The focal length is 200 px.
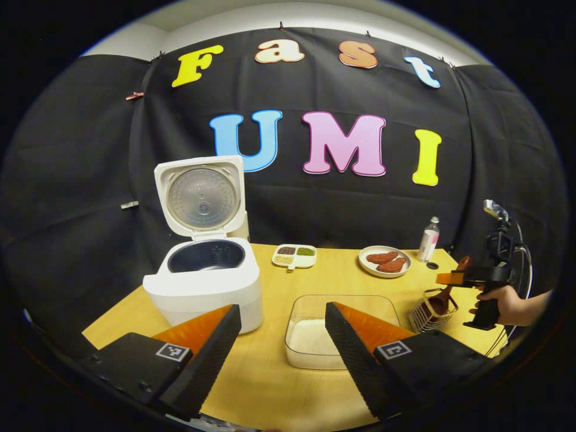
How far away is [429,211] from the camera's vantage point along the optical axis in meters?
0.714

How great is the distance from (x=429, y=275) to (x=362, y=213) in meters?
0.411

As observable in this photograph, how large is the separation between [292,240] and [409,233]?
22.17 inches

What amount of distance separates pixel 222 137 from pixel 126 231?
0.744 m

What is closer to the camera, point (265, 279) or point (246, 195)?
point (265, 279)

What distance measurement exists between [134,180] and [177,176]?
62.5 centimetres

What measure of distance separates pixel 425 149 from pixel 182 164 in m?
0.902

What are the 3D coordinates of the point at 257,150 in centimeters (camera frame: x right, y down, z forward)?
(-13.0, -31.7, 77.1)

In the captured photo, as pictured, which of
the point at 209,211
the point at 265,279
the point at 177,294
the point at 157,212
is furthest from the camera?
the point at 157,212

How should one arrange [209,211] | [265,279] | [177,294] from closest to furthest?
[177,294] < [209,211] < [265,279]

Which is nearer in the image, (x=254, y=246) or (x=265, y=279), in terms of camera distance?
(x=265, y=279)

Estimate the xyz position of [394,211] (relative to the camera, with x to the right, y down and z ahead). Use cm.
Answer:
(46.9, -2.6, 75.3)

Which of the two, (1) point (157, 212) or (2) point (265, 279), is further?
(1) point (157, 212)

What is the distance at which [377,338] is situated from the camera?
0.262 feet

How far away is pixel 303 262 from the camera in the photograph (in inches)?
26.40

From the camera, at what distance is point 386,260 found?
630 millimetres

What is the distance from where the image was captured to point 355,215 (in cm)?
79.5

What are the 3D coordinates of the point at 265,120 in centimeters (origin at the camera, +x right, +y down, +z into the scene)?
(-9.1, -46.1, 72.2)

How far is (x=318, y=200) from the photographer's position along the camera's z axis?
80.3 cm

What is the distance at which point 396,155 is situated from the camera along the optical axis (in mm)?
675

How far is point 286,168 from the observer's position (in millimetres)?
780

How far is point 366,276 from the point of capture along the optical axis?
1.896 feet

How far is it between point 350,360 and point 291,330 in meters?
0.319
